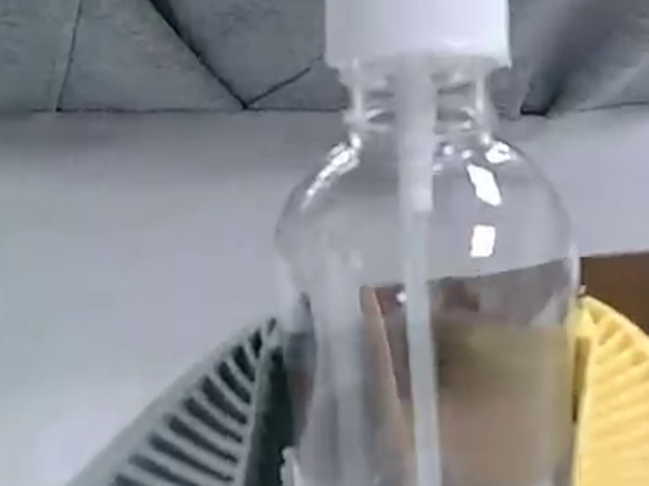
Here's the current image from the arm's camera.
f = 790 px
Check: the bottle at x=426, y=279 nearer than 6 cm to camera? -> No
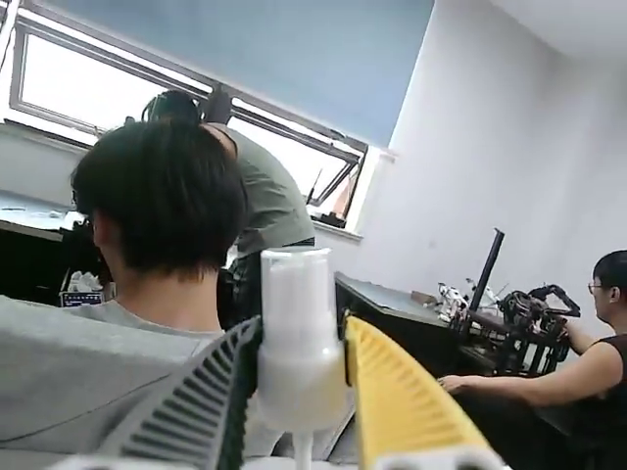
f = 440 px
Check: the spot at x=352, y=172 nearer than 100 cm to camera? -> No
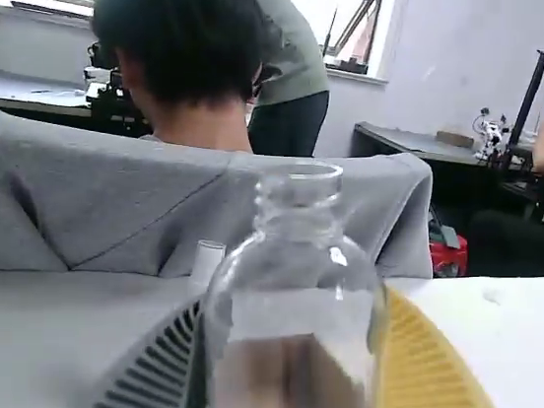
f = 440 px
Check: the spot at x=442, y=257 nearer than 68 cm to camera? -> No
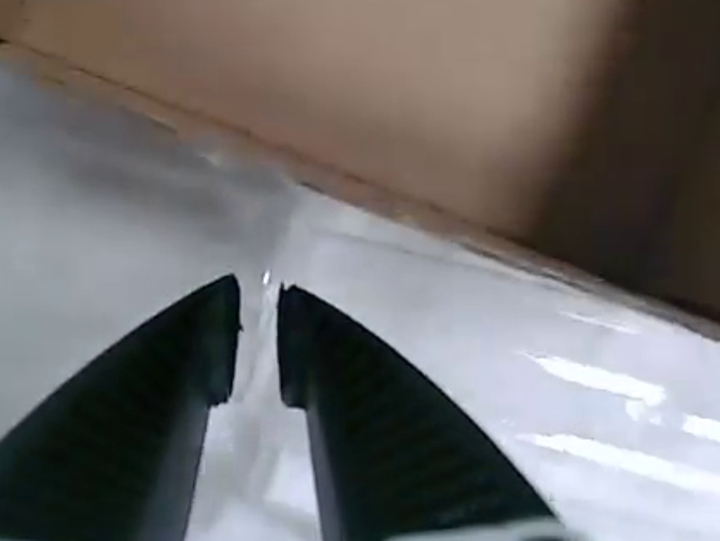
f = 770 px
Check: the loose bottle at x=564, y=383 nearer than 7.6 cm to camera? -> No
